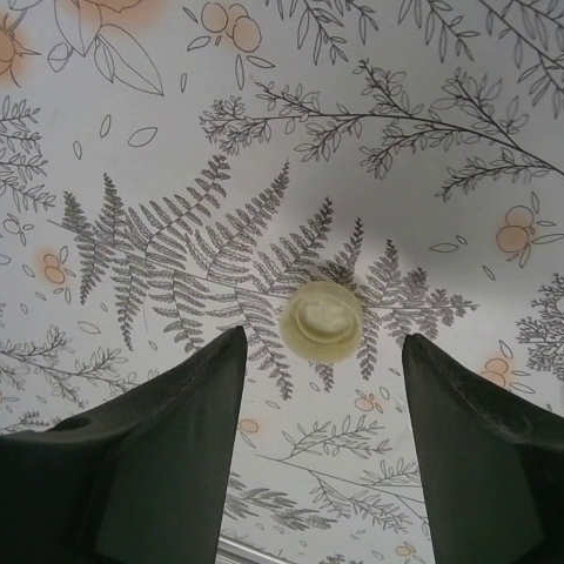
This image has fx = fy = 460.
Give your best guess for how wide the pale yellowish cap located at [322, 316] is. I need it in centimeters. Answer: around 3 cm
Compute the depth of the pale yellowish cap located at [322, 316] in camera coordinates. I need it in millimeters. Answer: around 171 mm
